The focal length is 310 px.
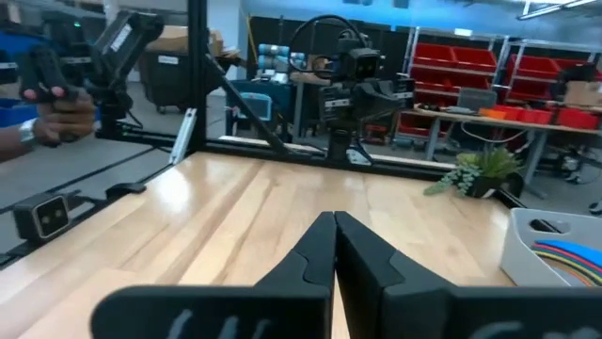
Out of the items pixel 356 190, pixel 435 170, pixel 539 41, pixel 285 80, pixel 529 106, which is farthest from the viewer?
pixel 539 41

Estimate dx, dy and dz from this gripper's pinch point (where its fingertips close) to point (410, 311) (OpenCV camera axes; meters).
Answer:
(0.006, 0.003, -0.063)

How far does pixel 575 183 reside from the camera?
11.387ft

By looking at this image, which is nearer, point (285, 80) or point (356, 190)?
point (356, 190)

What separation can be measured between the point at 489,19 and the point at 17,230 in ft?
15.501

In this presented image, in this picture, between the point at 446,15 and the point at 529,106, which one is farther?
the point at 446,15

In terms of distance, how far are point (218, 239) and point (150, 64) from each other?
473.8cm

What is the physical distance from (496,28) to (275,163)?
4255 millimetres

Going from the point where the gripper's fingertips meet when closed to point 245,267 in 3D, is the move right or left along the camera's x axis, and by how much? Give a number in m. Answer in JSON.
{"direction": "left", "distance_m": 0.079}

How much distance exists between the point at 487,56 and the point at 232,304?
447.6 centimetres

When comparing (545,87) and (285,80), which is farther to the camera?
(545,87)

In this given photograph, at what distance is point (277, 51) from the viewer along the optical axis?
2.713m

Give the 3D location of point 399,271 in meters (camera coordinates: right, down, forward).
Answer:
(0.020, 0.021, 0.063)

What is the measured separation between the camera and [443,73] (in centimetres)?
374.8

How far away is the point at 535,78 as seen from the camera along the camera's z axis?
11.853 ft

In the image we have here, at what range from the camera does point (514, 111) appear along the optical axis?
116.03 inches

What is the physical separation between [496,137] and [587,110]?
30.23 inches

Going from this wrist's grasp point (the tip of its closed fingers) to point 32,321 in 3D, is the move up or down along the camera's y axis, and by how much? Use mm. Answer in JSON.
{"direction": "down", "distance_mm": 114}

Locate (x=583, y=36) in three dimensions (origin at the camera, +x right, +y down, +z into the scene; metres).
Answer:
(3.353, -1.609, 3.604)

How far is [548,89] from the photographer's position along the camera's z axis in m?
3.541

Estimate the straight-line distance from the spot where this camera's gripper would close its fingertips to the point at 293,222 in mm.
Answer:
382

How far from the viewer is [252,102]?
263.4 centimetres

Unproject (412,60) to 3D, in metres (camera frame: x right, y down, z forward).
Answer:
(1.373, -1.372, 3.760)

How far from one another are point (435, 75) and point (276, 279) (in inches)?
166.78

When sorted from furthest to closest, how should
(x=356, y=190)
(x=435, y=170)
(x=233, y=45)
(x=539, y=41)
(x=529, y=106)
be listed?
1. (x=233, y=45)
2. (x=539, y=41)
3. (x=529, y=106)
4. (x=435, y=170)
5. (x=356, y=190)

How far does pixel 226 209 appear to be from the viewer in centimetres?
50.3

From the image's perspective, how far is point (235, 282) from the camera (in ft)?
1.124
